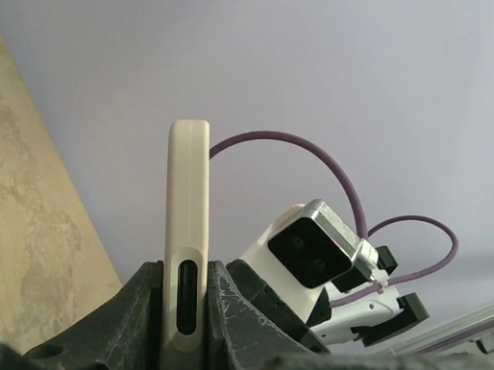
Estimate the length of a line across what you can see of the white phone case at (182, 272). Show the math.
Real size ≈ 1.2 cm
Edge pixels: (163, 272), (207, 274)
Size in pixels = √((207 − 163)² + (274 − 272)²) = 44 px
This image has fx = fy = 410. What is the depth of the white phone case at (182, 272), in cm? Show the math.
Distance = focal length × real size ÷ size in pixels = 410 × 1.2 ÷ 44 = 11.2 cm
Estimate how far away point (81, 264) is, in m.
0.674
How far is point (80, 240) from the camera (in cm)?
71.0
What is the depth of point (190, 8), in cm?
78.0
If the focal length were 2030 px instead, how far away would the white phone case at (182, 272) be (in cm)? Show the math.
Distance = focal length × real size ÷ size in pixels = 2030 × 1.2 ÷ 44 = 55.4 cm
